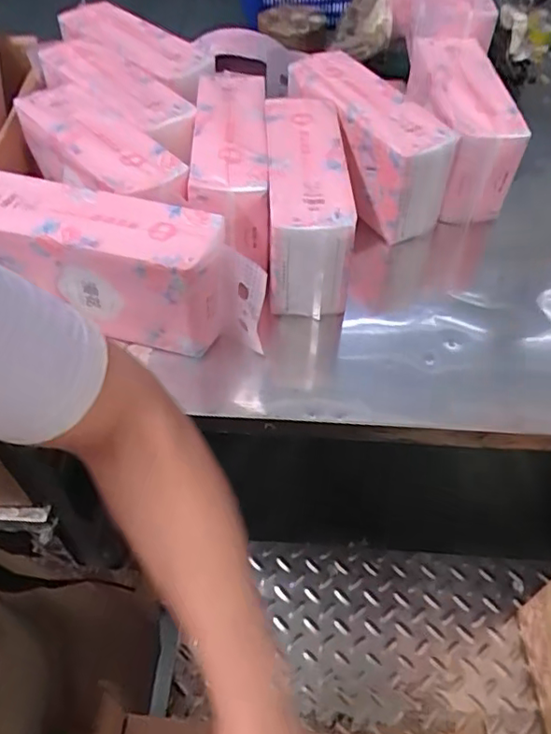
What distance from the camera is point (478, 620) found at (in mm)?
797

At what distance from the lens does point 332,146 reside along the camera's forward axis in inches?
25.67

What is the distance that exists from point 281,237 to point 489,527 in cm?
90.1

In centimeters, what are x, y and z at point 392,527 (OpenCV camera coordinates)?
(26.2, 35.8, 131.3)

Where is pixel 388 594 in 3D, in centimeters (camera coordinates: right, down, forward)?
(15.6, 31.5, 81.5)

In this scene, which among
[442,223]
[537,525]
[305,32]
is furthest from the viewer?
[305,32]

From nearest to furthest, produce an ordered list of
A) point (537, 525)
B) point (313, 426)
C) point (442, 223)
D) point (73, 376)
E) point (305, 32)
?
point (73, 376), point (313, 426), point (442, 223), point (537, 525), point (305, 32)

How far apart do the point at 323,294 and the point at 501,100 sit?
0.36 m

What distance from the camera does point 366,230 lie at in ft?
2.52

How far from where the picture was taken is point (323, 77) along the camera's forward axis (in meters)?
0.75

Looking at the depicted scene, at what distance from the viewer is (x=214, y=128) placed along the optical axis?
0.66 metres

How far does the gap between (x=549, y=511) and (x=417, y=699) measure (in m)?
0.56

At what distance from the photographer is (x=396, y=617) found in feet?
2.62

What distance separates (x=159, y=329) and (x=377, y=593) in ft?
1.60

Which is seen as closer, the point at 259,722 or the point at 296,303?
the point at 259,722

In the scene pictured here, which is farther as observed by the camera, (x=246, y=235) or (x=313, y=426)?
(x=246, y=235)

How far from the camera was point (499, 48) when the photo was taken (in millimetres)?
1017

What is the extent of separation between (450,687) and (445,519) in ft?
1.77

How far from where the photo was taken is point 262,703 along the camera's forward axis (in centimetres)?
34.7

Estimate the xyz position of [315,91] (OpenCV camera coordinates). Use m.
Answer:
(0.049, -0.343, 0.729)

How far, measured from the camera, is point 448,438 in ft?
1.94

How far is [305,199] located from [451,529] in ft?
2.96

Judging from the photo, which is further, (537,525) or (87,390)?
(537,525)
